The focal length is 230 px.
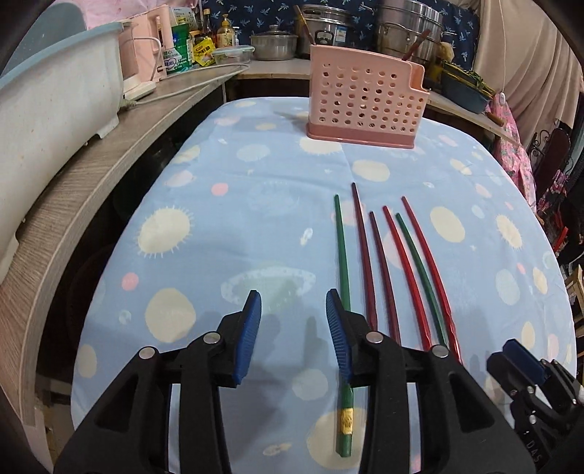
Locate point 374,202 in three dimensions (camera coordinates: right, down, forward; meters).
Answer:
(0.089, -0.037, 0.233)

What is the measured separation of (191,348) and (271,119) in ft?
1.249

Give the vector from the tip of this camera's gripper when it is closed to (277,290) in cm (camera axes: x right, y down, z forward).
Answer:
(-1.1, 0.8, 4.1)

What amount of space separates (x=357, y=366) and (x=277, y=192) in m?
0.198

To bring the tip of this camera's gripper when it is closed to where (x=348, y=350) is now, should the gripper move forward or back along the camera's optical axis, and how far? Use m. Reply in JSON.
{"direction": "back", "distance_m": 0.057}

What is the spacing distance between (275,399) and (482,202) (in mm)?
361

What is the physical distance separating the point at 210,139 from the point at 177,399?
0.339m

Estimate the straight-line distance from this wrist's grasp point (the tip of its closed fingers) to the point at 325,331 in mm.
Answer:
48

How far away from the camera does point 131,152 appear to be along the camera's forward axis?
195mm

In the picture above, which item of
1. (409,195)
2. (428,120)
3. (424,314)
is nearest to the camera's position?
(424,314)

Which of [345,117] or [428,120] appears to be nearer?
[345,117]

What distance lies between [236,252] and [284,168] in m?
0.128

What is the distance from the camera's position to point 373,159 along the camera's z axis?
28.6 cm

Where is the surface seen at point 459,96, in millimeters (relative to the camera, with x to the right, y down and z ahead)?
(618, -517, 533)

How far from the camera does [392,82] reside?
234 millimetres

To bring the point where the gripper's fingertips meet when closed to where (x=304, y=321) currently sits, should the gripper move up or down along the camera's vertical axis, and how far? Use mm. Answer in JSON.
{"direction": "down", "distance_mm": 28}

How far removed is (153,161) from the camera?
0.414m

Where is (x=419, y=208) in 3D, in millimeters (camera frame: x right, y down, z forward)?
(147, -33, 231)

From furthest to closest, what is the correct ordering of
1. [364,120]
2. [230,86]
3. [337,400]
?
1. [230,86]
2. [364,120]
3. [337,400]

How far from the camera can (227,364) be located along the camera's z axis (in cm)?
6.7

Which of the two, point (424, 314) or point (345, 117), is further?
point (345, 117)

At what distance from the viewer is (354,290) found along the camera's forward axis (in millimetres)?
173

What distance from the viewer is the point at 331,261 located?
0.618 feet

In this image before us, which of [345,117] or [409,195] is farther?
[345,117]

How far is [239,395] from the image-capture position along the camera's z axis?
122 mm

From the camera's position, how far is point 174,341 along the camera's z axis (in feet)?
0.460

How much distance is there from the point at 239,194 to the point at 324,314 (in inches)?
5.95
